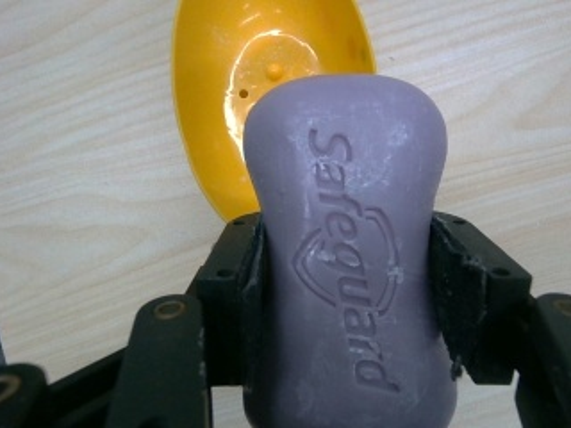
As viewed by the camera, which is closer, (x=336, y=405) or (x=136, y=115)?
(x=336, y=405)

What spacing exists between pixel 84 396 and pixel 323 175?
0.186 feet

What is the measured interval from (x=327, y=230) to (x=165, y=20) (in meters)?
0.18

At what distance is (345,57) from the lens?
0.18m

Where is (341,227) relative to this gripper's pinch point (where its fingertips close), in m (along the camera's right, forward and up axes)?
(-0.007, -0.035, 0.005)

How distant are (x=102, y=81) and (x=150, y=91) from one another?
0.083ft

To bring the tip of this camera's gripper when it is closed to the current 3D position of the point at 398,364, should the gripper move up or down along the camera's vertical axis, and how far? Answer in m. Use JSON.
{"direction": "down", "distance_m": 0.022}

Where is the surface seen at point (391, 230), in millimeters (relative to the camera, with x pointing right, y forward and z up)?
(22, 78, -3)

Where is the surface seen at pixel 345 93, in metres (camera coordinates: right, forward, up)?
(0.013, 0.081, 0.025)

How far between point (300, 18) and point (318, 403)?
0.543ft

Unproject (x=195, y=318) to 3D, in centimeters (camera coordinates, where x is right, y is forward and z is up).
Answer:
(-1.5, 6.7, -1.8)

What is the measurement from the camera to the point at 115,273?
7.94 inches

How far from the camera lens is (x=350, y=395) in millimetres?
74

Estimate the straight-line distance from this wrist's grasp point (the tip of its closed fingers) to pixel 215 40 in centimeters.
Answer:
10.9

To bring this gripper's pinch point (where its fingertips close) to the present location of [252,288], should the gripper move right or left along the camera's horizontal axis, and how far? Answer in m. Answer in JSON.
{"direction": "left", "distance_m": 0.024}

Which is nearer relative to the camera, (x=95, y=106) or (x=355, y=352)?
(x=355, y=352)

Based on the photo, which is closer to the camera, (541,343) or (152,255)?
(541,343)

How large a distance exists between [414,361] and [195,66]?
0.454 ft

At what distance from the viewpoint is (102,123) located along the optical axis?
8.04 inches

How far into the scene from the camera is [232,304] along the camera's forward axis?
0.233 ft

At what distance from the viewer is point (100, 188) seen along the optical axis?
203mm

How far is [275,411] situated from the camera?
7.9 centimetres

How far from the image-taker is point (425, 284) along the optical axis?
0.274 feet

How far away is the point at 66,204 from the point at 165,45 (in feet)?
0.31

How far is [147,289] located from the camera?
201 millimetres
